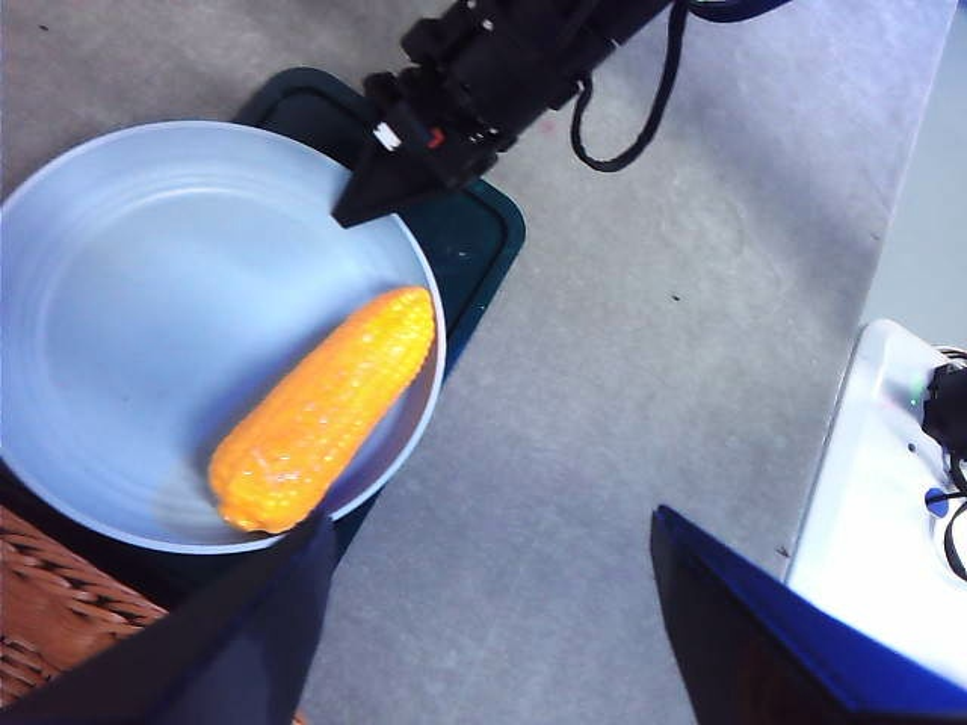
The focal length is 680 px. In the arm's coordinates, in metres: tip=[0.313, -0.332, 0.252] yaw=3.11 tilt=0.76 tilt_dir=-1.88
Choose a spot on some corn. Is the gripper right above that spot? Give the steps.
Corn: pixel (325, 410)
Going straight down, the gripper lands at: (378, 589)
Offset right in the picture ≈ -0.032 m
Offset up in the picture ≈ 0.071 m
Picture right, in the arm's axes = (cos(yaw), sin(yaw)) = (cos(3.11), sin(3.11)) = (-1.000, 0.032)
Picture up, in the arm's axes = (-sin(yaw), cos(yaw)) = (-0.032, -1.000)
Move = offset right × picture right + offset up × picture up = -0.032 × (-1.000, 0.032) + 0.071 × (-0.032, -1.000) = (0.030, -0.072) m
New position = tip + move = (0.313, -0.332) + (0.030, -0.072) = (0.343, -0.404) m
Distance to move = √(0.030² + (-0.072)²) = 0.078 m
Lined up (within 0.02 m)? 0.078 ≥ 0.02, so no
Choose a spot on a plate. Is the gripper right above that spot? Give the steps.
Plate: pixel (136, 286)
Going straight down, the gripper lands at: (378, 589)
Offset right in the picture ≈ -0.122 m
Offset up in the picture ≈ 0.134 m
Picture right, in the arm's axes = (cos(yaw), sin(yaw)) = (cos(3.11), sin(3.11)) = (-1.000, 0.032)
Picture up, in the arm's axes = (-sin(yaw), cos(yaw)) = (-0.032, -1.000)
Move = offset right × picture right + offset up × picture up = -0.122 × (-1.000, 0.032) + 0.134 × (-0.032, -1.000) = (0.118, -0.138) m
New position = tip + move = (0.313, -0.332) + (0.118, -0.138) = (0.431, -0.470) m
Distance to move = √(0.118² + (-0.138)²) = 0.182 m
Lined up (within 0.02 m)? 0.182 ≥ 0.02, so no
